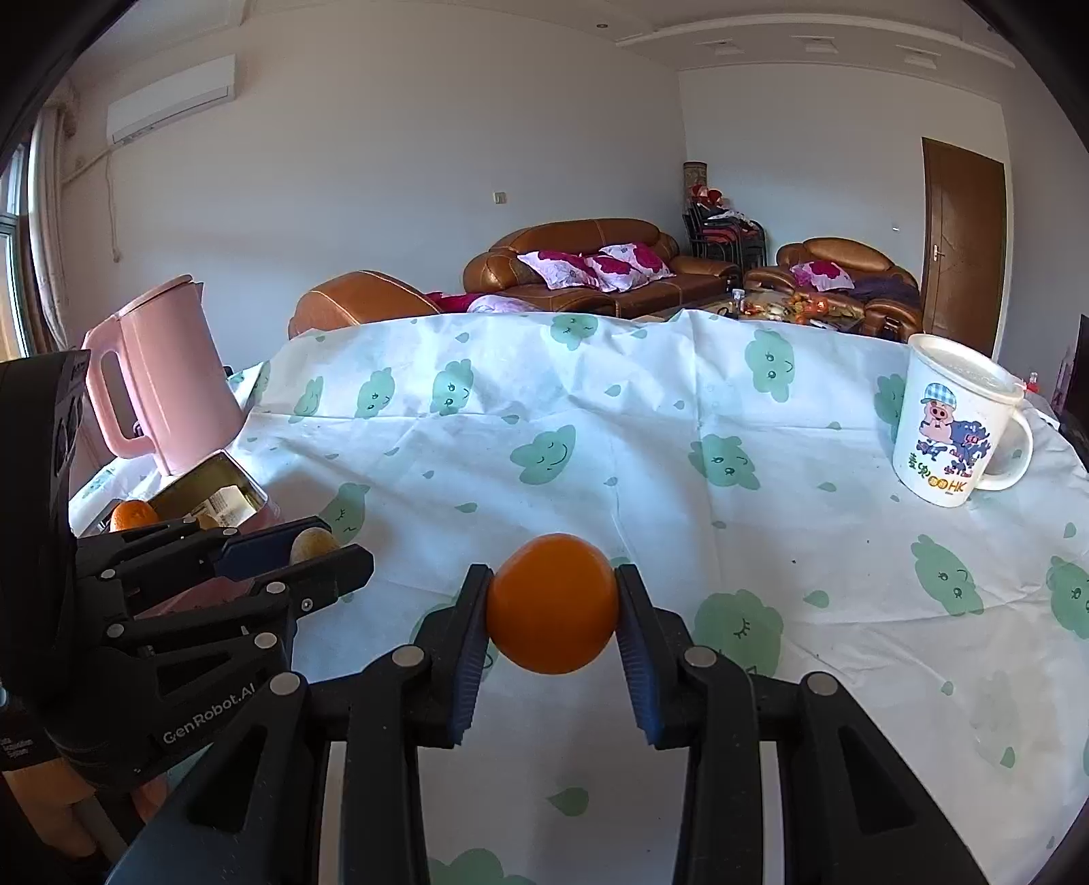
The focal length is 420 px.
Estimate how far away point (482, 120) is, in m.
2.115
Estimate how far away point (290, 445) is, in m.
0.344
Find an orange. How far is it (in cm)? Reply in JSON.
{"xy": [553, 603], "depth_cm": 9.7}
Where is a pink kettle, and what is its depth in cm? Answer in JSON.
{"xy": [202, 419], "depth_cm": 35.5}
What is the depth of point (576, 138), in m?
2.616
